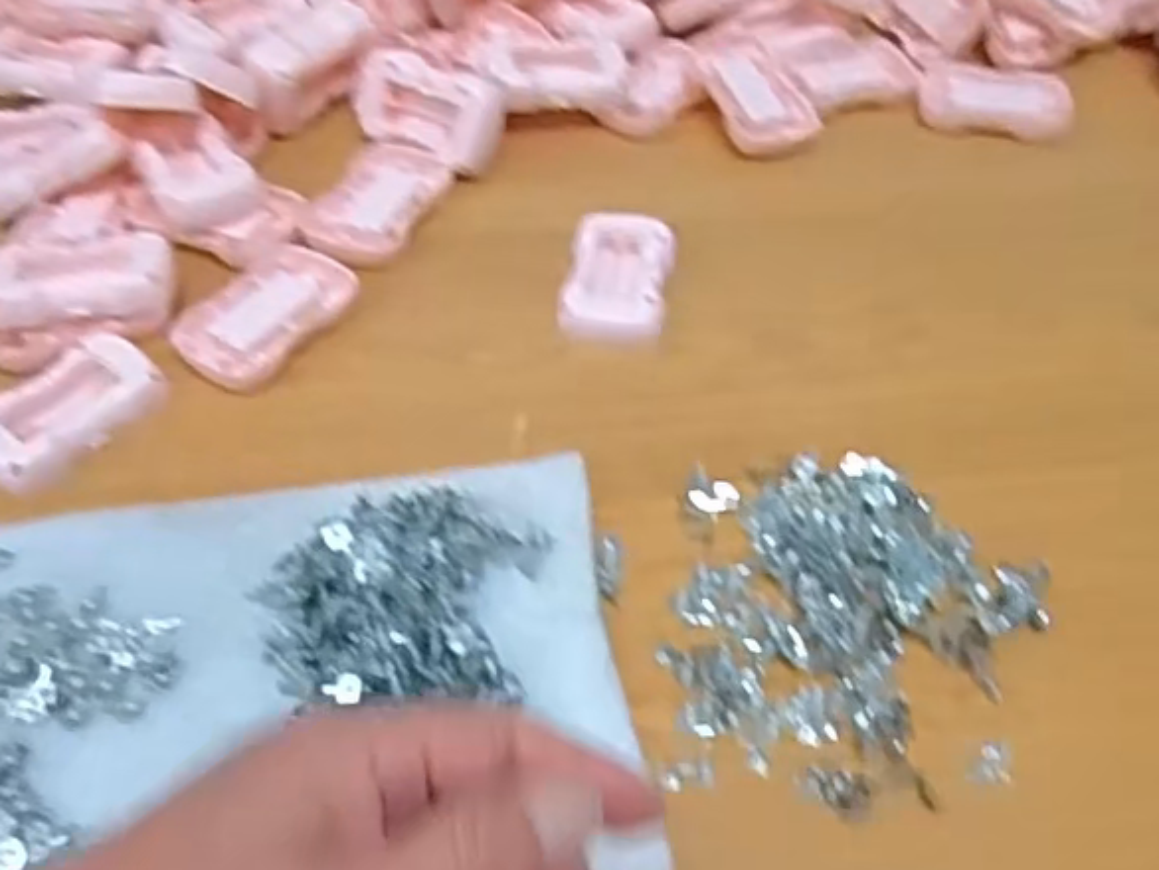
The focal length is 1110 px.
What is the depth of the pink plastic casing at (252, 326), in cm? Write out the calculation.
Endpoints: (202, 376), (335, 259)
Real size ≈ 8.7 cm
Size in the image = √((335 − 202)² + (376 − 259)²) = 177 px
Distance from the camera = focal length × real size / size in the image = 1110 × 8.7 / 177 = 54.6 cm
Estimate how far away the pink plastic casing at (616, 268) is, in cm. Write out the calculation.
Endpoints: (617, 213), (617, 340)
Real size ≈ 6.5 cm
Size in the image = 340 − 213 = 127 px
Distance from the camera = focal length × real size / size in the image = 1110 × 6.5 / 127 = 56.8 cm
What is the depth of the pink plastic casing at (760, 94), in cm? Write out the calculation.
Endpoints: (736, 47), (784, 152)
Real size ≈ 6.9 cm
Size in the image = √((784 − 736)² + (152 − 47)²) = 115 px
Distance from the camera = focal length × real size / size in the image = 1110 × 6.9 / 115 = 66.6 cm
